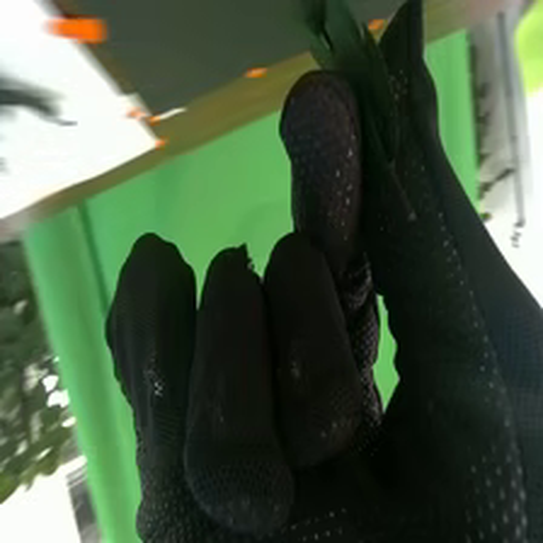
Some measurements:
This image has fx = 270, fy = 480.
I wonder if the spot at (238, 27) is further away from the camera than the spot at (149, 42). Yes
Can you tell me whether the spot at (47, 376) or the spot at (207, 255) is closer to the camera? spot at (207, 255)
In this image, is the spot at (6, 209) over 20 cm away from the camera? Yes
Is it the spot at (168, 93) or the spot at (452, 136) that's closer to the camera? spot at (168, 93)
